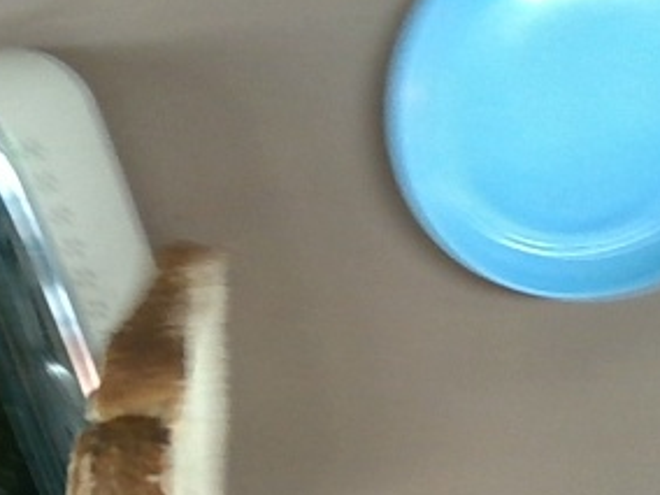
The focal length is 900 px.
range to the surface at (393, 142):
0.47 meters.
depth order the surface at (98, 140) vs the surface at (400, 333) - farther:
The surface at (400, 333).
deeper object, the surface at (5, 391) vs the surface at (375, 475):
The surface at (375, 475).
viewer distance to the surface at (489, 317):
0.52 meters.
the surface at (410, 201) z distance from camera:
0.48 meters.
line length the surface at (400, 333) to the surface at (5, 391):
0.25 meters.
